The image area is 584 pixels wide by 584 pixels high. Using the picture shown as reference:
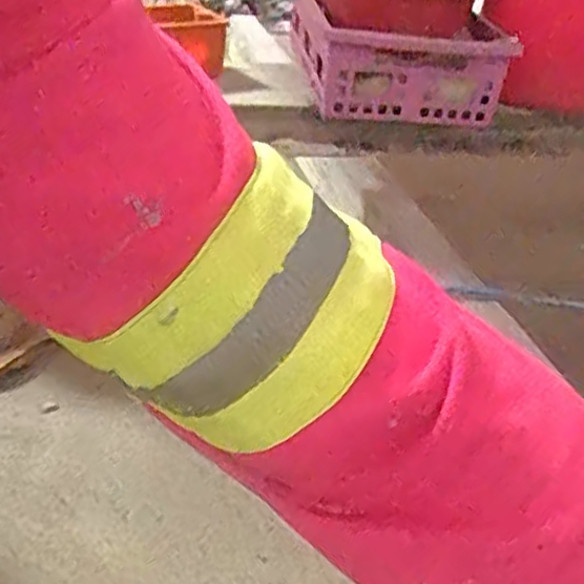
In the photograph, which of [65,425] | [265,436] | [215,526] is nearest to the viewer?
[265,436]

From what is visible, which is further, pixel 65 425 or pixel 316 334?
pixel 65 425

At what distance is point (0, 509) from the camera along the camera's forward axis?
477mm

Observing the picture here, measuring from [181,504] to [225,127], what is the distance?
367 millimetres

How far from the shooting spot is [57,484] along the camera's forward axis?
494mm

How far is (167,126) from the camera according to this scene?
0.17 metres

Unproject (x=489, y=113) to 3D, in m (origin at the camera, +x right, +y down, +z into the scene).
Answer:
(0.161, -0.145, 0.594)

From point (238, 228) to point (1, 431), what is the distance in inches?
16.87

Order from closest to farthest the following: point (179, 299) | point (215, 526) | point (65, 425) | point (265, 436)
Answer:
point (179, 299) → point (265, 436) → point (215, 526) → point (65, 425)

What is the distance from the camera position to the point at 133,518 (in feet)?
1.58

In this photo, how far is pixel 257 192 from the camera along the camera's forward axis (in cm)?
17.9

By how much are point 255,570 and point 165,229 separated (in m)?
0.34

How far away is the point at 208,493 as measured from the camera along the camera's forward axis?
19.70 inches

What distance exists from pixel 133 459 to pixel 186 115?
38.6 cm

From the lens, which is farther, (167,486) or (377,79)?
(377,79)

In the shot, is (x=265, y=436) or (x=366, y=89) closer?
(x=265, y=436)

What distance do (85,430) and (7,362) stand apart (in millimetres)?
105

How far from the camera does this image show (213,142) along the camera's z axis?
0.580 ft

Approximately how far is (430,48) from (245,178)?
431 mm

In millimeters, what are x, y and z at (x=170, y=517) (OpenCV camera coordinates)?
(-80, 148, 486)

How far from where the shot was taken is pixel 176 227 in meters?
0.17

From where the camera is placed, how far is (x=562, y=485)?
0.20 meters

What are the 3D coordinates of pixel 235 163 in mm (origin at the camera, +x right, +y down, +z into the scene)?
(-14, -31, 178)
